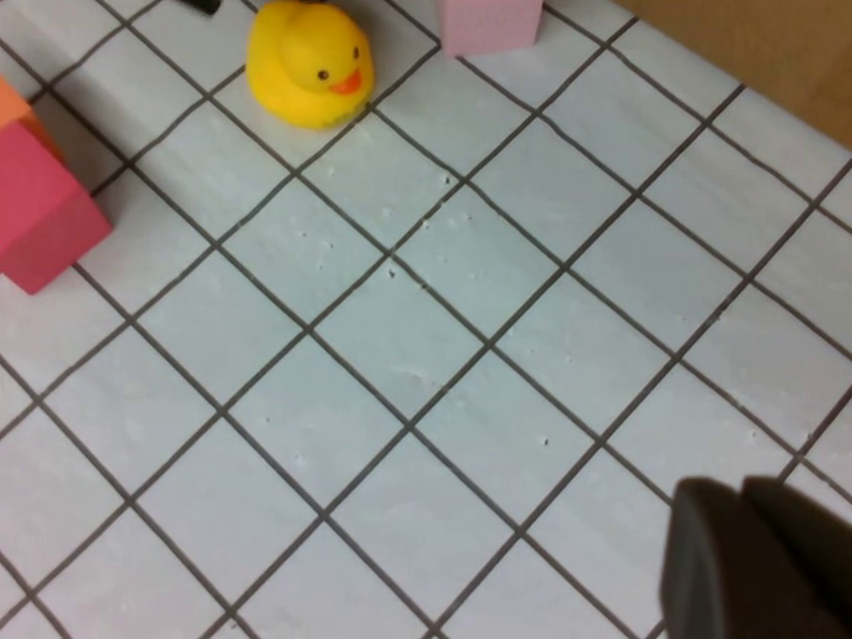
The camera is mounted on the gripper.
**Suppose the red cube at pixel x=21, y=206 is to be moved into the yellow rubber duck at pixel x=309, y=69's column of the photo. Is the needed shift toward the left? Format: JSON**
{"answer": "no"}

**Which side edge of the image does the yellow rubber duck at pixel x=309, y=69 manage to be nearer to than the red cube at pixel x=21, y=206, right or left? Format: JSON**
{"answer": "right"}

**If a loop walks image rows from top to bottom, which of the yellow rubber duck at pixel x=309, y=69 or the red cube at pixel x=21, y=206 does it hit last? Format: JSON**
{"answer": "the red cube"}

